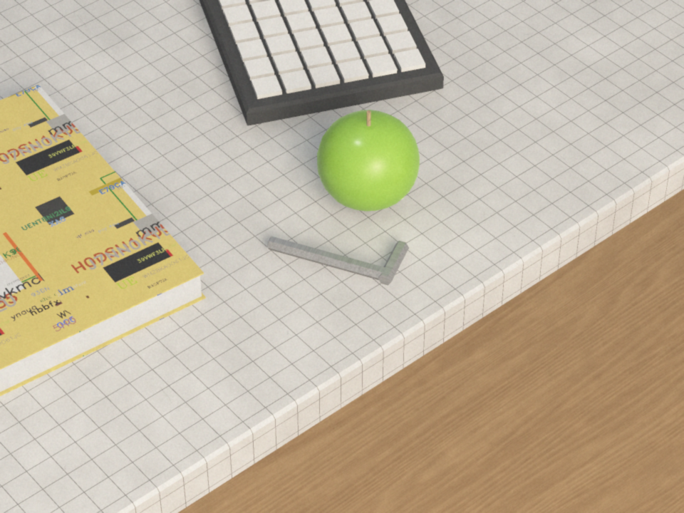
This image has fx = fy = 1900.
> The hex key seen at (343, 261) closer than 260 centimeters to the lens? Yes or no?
Yes
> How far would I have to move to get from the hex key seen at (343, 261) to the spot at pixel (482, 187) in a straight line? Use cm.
11.0 centimeters
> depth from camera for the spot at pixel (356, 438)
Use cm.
206.5 centimeters
